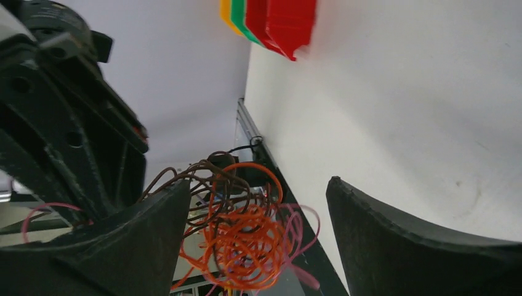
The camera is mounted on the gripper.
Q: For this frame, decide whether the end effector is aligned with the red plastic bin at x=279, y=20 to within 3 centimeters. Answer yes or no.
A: No.
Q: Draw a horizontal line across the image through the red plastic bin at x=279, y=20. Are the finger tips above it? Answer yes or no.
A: No.
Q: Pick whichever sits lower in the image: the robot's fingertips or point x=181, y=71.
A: The robot's fingertips.
